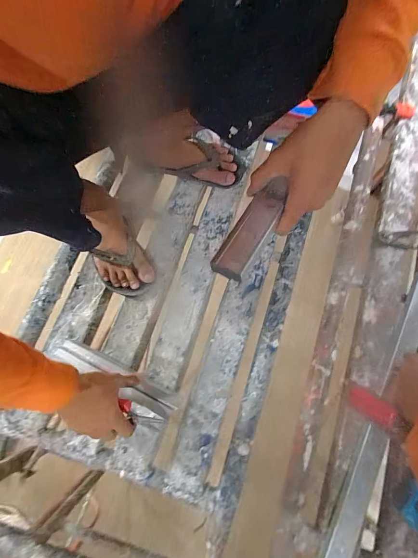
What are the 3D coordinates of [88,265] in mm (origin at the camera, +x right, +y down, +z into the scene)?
(-256, -29, 602)

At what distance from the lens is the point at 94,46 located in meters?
0.250

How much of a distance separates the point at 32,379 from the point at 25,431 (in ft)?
0.836

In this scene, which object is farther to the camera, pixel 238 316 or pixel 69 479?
pixel 69 479

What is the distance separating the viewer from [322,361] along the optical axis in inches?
22.06

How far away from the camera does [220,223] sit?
0.635 m

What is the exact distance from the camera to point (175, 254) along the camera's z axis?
617mm

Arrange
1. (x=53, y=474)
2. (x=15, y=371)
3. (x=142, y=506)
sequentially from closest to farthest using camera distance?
(x=15, y=371)
(x=53, y=474)
(x=142, y=506)

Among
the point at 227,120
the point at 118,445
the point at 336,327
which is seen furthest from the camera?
the point at 336,327

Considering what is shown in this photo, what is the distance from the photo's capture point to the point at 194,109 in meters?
0.463

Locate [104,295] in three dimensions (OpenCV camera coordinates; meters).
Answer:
(-0.218, 0.035, 0.592)

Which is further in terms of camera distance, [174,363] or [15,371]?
[174,363]

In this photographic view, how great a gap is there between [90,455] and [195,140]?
25.80 inches

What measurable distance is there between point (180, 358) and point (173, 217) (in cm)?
30.5

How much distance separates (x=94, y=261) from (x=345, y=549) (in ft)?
2.218

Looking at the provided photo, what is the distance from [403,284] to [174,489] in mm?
590

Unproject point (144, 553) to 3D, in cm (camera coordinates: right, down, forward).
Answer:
(-13.0, 55.1, 56.9)

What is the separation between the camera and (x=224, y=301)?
590 millimetres

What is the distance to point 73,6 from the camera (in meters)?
0.210

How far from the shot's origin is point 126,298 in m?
0.589

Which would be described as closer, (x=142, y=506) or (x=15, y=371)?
(x=15, y=371)

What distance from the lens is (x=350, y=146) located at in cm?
27.4

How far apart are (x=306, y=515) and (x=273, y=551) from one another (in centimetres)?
8.2
